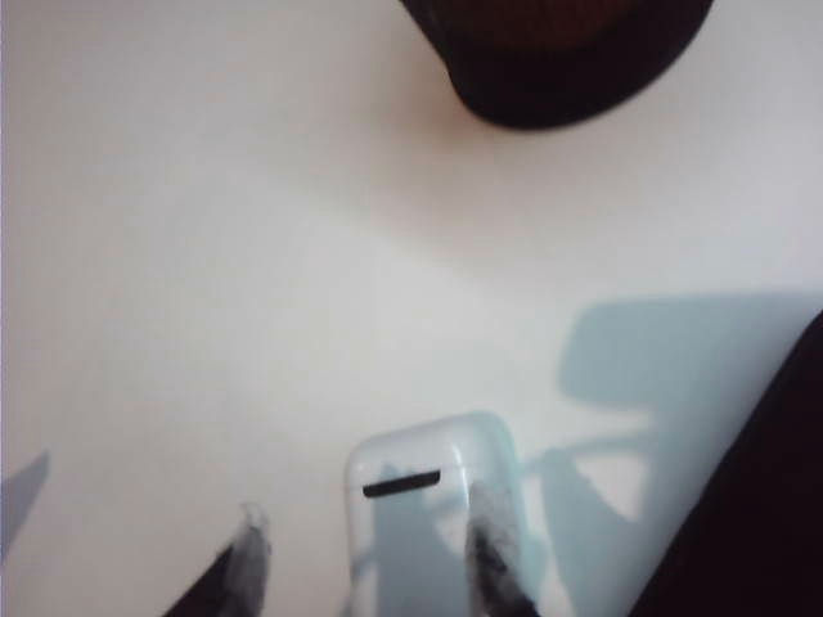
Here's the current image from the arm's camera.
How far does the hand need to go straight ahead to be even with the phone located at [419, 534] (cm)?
2.4 centimetres.

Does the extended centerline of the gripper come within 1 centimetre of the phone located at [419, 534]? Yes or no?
No.

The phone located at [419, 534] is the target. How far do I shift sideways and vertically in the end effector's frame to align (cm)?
Right: 0.9 centimetres, down: 3.2 centimetres.

